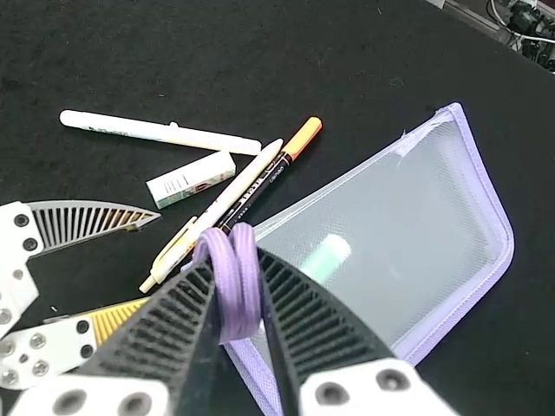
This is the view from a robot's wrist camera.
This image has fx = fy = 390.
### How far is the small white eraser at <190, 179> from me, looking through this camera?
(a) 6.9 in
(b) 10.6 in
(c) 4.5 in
(b)

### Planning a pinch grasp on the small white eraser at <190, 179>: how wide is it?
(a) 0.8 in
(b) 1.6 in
(a)

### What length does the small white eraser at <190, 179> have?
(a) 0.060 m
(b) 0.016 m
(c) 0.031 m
(a)

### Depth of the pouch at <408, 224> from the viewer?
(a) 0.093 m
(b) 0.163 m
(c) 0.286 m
(c)

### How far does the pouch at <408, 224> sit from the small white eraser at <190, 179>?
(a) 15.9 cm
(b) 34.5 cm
(a)

